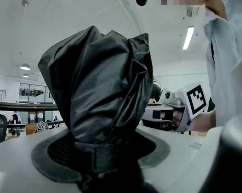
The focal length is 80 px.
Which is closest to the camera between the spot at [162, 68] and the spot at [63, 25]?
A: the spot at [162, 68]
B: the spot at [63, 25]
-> B
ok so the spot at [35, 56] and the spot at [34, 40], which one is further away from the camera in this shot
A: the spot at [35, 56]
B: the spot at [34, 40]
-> A
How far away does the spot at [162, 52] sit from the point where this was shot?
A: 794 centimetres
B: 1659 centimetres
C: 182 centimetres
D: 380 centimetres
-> D
